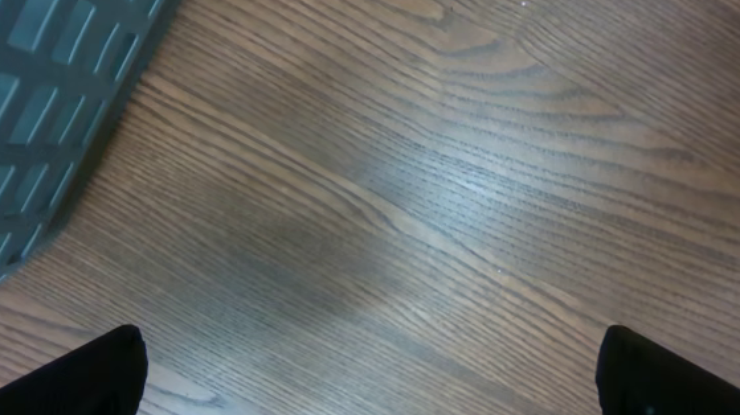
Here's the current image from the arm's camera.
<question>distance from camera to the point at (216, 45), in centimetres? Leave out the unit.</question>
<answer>26.0</answer>
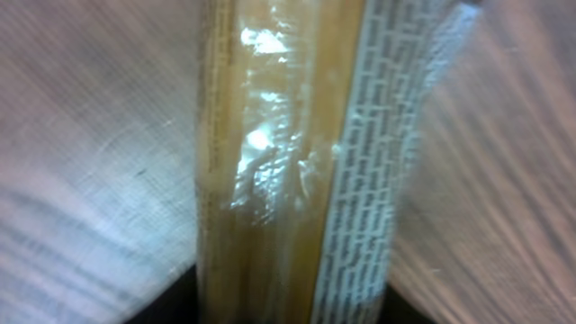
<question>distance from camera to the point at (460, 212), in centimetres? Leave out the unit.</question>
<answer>11.1</answer>
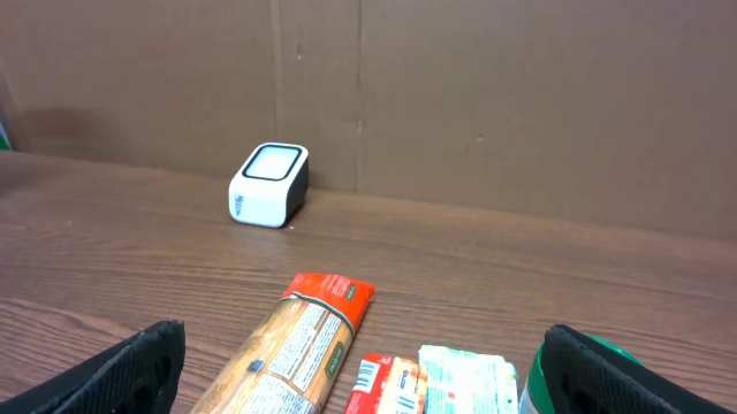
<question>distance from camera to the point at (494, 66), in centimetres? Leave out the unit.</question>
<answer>52.1</answer>
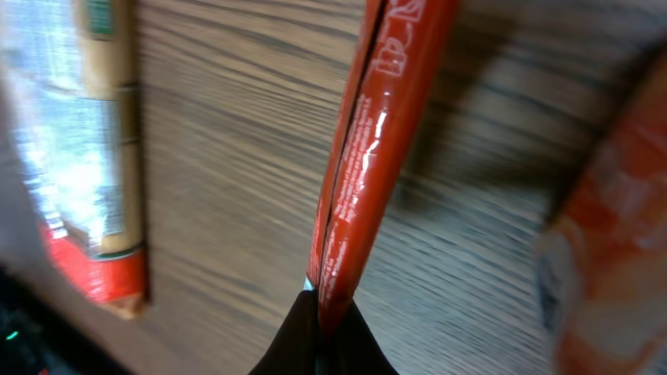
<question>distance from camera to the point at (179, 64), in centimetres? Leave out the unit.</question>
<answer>15.2</answer>
